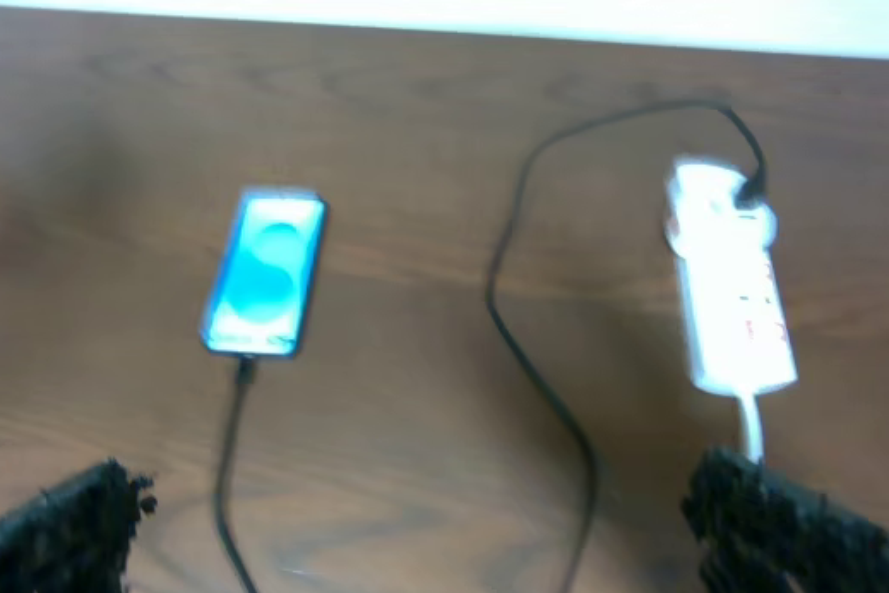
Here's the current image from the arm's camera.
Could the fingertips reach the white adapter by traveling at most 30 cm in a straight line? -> no
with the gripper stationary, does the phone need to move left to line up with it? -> no
